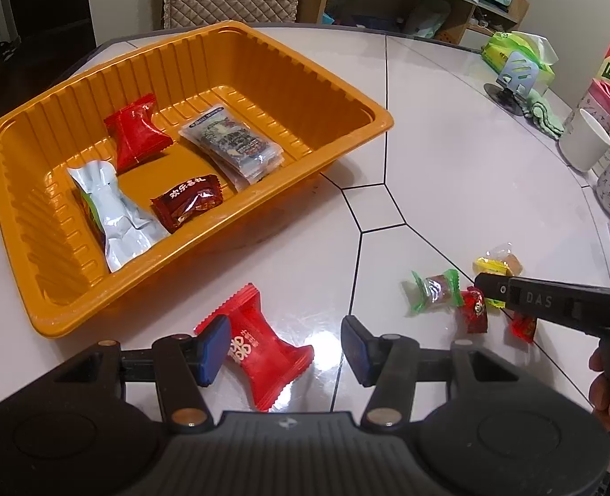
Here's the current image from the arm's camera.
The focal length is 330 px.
| point 497,210 depth beyond point 145,372 | 22.8 cm |
| nearer item, point 525,124 vs point 300,73 | Point 300,73 |
| further back: point 99,40 or point 357,189 | Point 99,40 |
